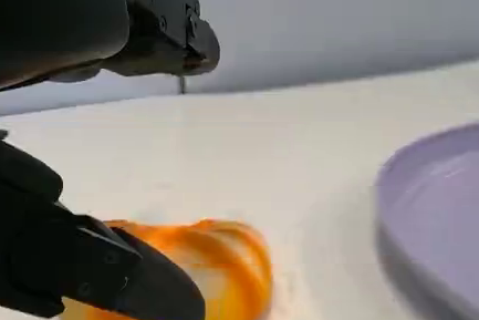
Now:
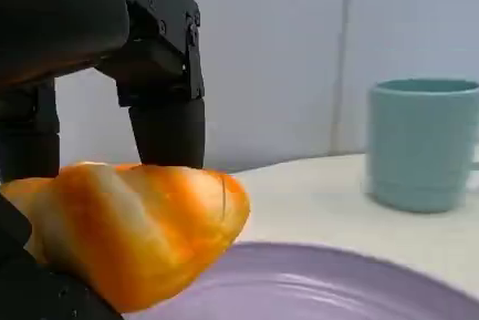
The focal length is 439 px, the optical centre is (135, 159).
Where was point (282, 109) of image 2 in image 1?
out of view
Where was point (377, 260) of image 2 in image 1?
out of view
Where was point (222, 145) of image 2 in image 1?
[445, 37]
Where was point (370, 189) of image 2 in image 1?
out of view
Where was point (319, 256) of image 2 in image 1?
out of view
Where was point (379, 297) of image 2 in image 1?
out of view
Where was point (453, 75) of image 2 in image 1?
out of view
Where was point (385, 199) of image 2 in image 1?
out of view
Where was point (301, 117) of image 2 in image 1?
out of view
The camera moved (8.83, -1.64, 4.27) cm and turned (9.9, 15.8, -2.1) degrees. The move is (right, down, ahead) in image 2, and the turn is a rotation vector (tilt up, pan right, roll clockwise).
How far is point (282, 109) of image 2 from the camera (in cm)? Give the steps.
In image 1: out of view, so can't triangulate
Estimated depth ~ 46.1 cm
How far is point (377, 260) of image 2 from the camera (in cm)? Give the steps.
In image 1: out of view, so can't triangulate
Estimated depth ~ 23.4 cm
